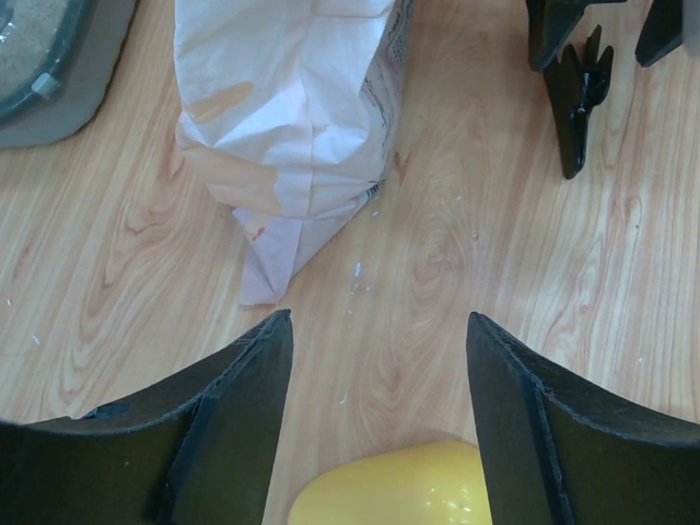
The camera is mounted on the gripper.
Should the camera swing right or left to carry the black clip at (575, 79) away from the centre of the view? Answer in JSON.
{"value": "left"}
If the picture were mirrored top-to-bottom, would the yellow scoop at (413, 486) then sit nearer the top edge than the black clip at (575, 79)? Answer in JSON.
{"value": "yes"}
Packing a shelf left to right in the order shown in the photo, does the black clip at (575, 79) go in before or after the yellow scoop at (413, 486)? Answer in JSON.
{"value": "after"}
Which of the yellow scoop at (413, 486) or the black clip at (575, 79) survives longer if the picture is cropped downward from its top? Answer in JSON.
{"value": "the yellow scoop"}
